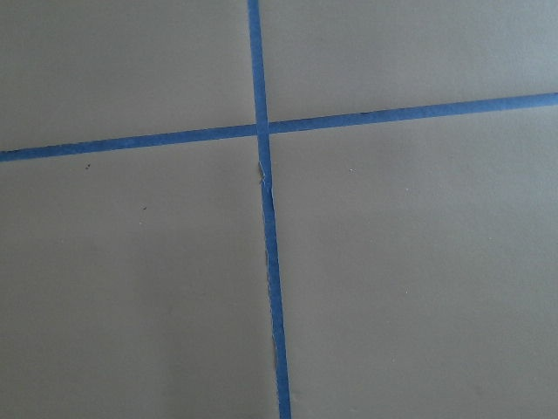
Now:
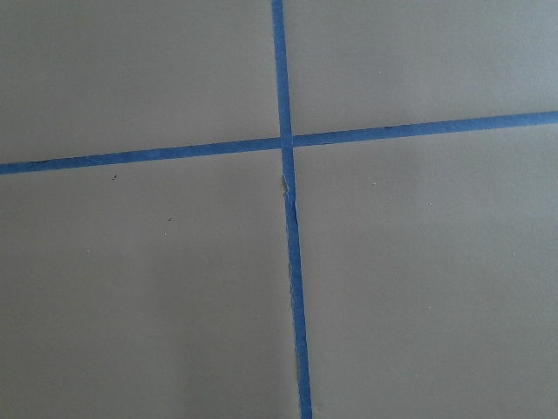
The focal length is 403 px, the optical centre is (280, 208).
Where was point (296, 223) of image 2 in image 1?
[273, 211]
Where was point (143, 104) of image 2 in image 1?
[116, 91]
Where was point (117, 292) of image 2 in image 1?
[92, 283]
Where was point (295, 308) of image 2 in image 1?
[272, 296]
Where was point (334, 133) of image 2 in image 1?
[310, 120]
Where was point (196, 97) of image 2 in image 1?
[170, 84]
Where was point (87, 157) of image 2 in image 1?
[60, 146]
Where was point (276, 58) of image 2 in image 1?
[251, 43]
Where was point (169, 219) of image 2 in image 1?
[144, 208]
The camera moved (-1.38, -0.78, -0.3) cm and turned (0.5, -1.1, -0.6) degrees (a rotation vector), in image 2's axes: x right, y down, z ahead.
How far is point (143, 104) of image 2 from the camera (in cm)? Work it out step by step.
Same point in image 1: (116, 91)
Lens distortion: small
Without the rotation = (116, 91) rotated by (-0.5, 1.1, 0.6) degrees = (127, 94)
Shift in x = 127 - 143 = -16 px
Pixels from centre = 127 - 280 = -153 px
Depth = (focal length * move right - pixels from centre * move ahead) / shift = (403 * (-1.38) - (-153) * (-0.3)) / (-16) = (-556.14 - 45.9) / (-16) = -602.04 / (-16) = 37.6 cm
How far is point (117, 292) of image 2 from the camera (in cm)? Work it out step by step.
Same point in image 1: (92, 283)
Lens distortion: small
Without the rotation = (92, 283) rotated by (-0.5, 1.1, 0.6) degrees = (100, 284)
Shift in x = 100 - 117 = -17 px
Pixels from centre = 100 - 280 = -180 px
Depth = (focal length * move right - pixels from centre * move ahead) / shift = (403 * (-1.38) - (-180) * (-0.3)) / (-17) = (-556.14 - 54) / (-17) = -610.14 / (-17) = 35.9 cm
